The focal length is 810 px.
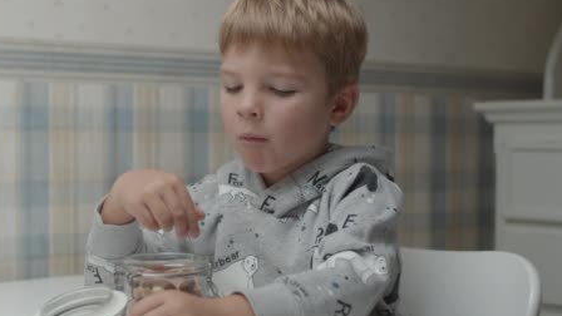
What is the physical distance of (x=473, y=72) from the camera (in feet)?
6.92

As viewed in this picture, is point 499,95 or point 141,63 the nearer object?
point 141,63

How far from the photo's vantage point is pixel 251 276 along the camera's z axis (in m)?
1.00

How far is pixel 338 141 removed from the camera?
1.83m

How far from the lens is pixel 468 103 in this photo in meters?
2.10

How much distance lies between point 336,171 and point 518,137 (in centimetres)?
97

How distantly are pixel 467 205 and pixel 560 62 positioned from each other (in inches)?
16.7

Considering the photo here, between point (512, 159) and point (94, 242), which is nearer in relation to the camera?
point (94, 242)

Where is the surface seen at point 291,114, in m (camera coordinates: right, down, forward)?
(0.01, -0.05, 0.98)

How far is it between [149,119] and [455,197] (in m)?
0.89

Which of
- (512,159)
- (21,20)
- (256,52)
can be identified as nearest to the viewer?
(256,52)

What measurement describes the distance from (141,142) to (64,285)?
0.48 m

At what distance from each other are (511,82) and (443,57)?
0.26 m

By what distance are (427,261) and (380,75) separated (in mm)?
876

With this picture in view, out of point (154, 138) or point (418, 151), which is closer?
point (154, 138)

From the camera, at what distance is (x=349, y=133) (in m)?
1.85

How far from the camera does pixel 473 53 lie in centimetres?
212

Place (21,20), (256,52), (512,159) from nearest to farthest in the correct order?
1. (256,52)
2. (21,20)
3. (512,159)

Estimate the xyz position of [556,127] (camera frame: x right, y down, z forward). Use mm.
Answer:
(602, -67, 1776)

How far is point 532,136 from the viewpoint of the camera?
5.98ft

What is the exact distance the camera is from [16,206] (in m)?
1.43

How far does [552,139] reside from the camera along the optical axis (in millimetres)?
1781

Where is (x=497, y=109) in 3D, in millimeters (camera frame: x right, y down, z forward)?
(496, -111, 1861)
